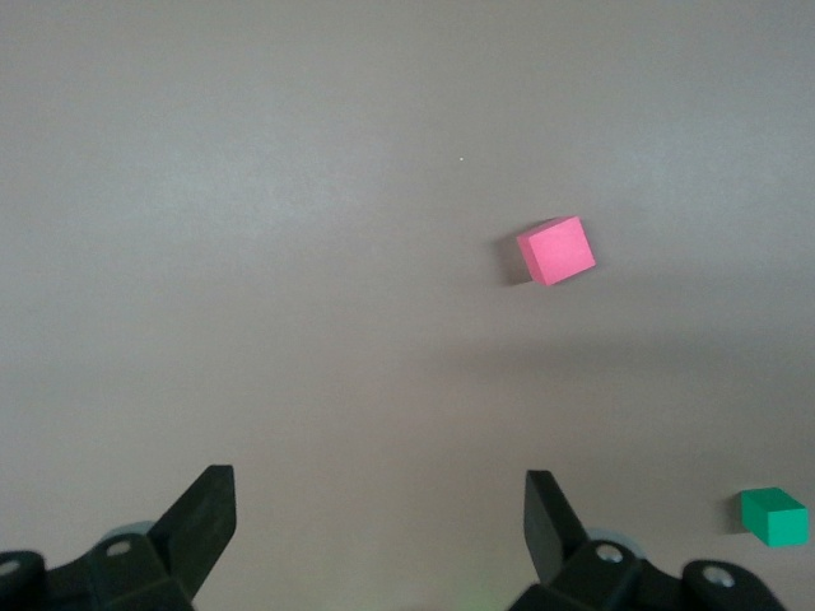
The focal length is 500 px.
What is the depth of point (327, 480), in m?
0.648
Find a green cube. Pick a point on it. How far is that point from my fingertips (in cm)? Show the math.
Where the fingertips would meet: at (380, 497), depth ≈ 16.4 cm
Green cube: at (773, 516), depth ≈ 60.9 cm
Forward = object depth - fingertip depth = 60.9 - 16.4 = 44.5 cm
Right of the fingertips ≈ 46.1 cm
Down from the fingertips ≈ 19.3 cm
Distance = sqrt(forward^2 + right^2 + down^2) = sqrt(44.5^2 + 46.1^2 + 19.3^2) = 66.9 cm
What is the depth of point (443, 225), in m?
0.594
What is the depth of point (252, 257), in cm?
59.9
